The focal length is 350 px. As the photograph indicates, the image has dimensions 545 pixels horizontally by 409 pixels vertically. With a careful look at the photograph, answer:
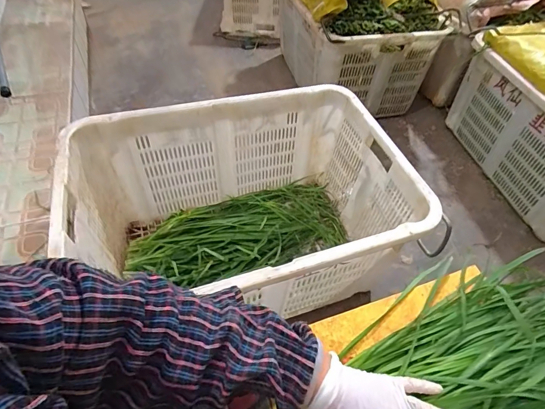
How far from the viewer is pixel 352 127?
0.896 meters

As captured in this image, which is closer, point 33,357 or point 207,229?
point 33,357

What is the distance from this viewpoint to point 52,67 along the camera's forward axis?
1.231 metres

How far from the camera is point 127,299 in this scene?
11.53 inches

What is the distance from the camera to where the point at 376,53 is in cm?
114.0

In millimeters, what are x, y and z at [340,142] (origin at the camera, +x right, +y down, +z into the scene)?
(191, -176, 963)

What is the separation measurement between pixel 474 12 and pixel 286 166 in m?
0.877

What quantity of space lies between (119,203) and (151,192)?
8.3 centimetres

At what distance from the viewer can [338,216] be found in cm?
104.8

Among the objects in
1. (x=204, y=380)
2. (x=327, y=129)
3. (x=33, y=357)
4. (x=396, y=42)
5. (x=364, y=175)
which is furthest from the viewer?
(x=396, y=42)

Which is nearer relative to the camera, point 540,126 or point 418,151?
point 540,126

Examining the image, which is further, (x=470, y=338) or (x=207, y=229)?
(x=207, y=229)

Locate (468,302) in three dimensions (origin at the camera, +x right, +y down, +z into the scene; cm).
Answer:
(27.6, 13.8, 48.2)

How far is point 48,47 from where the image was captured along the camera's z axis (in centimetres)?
123.5

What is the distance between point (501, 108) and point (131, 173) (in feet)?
3.780

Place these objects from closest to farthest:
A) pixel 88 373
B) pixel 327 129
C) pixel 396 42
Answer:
1. pixel 88 373
2. pixel 327 129
3. pixel 396 42

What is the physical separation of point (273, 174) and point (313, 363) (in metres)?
0.797

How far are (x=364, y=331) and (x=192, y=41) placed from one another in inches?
66.43

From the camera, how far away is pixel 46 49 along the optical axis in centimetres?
123.6

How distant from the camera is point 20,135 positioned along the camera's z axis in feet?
3.269

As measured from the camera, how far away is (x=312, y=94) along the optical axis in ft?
2.941

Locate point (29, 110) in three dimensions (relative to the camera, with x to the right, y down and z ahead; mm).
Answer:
(-712, -277, 1048)

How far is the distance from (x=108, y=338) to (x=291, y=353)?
16.2cm
